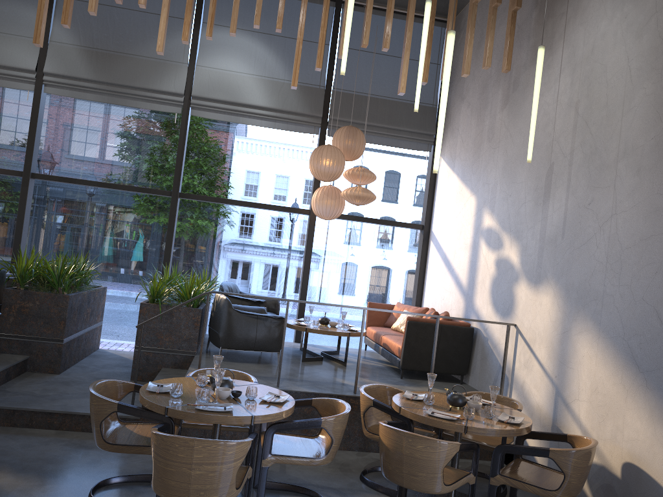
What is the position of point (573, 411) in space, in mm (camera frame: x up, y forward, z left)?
(-1349, 4758, -2004)

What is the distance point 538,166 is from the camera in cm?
585

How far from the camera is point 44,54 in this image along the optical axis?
820 centimetres

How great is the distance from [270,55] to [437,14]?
2.73 meters

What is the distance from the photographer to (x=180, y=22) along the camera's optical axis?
8521 mm

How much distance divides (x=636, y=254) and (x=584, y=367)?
3.44 ft

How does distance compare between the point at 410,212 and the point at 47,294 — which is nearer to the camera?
the point at 47,294

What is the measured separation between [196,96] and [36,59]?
7.44 ft

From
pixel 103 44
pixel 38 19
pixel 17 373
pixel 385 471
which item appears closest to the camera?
pixel 385 471

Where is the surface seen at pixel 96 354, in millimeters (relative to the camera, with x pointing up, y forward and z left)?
(-1448, 7805, 3190)

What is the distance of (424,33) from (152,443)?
4038mm

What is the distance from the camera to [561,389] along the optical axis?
16.3ft

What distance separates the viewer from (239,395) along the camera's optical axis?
13.3 ft

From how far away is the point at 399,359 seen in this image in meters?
6.83

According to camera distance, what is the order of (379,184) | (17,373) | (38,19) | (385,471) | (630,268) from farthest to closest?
(379,184) > (17,373) > (38,19) > (630,268) > (385,471)

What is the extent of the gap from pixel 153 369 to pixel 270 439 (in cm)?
320

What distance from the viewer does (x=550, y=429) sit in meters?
5.06

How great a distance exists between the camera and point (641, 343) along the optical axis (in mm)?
4060

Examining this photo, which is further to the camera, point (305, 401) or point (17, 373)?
point (17, 373)

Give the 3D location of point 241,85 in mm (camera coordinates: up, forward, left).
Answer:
(2456, 8627, 1347)

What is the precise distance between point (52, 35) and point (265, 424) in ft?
22.3

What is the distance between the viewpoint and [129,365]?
740 cm

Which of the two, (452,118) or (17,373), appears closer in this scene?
(17,373)
